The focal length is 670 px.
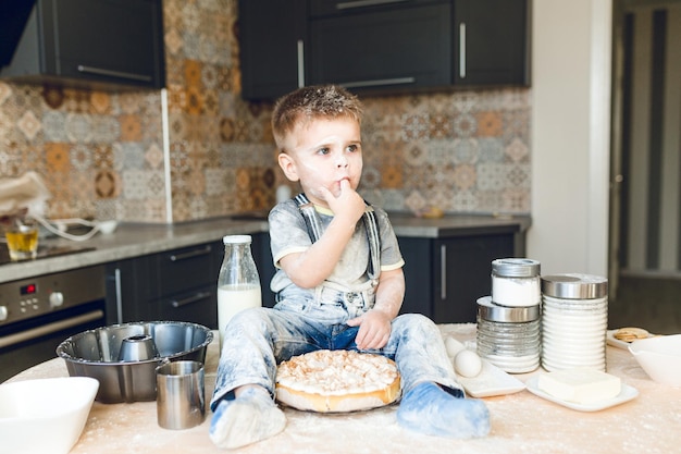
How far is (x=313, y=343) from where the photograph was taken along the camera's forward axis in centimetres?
121

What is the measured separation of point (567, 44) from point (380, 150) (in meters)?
1.10

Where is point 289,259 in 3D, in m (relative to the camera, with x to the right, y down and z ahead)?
(-0.09, 0.06, 1.25)

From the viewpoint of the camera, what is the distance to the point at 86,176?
3.17 metres

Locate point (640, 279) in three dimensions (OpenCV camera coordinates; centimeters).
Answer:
(266, 46, 598)

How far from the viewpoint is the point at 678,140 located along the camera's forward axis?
6.05 m

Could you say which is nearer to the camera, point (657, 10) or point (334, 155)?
point (334, 155)

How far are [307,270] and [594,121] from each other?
247 cm

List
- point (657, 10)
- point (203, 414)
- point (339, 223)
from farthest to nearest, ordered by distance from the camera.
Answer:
point (657, 10), point (339, 223), point (203, 414)

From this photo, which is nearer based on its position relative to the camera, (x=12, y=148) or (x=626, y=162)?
(x=12, y=148)

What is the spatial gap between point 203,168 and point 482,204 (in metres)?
1.46

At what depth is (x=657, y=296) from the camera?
524cm

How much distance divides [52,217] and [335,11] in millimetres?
1680

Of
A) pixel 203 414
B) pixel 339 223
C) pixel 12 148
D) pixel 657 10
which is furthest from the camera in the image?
pixel 657 10

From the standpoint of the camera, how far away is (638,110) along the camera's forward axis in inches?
241

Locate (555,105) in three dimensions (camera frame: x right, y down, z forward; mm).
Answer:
(1059, -601, 3322)

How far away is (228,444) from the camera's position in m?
0.84

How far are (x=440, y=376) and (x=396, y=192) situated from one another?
2.77 meters

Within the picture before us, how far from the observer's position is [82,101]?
312 centimetres

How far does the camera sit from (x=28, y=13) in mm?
2539

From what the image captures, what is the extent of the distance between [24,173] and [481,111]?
2182 mm

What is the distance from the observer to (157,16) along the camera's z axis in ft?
10.2

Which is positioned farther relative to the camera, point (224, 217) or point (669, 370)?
point (224, 217)
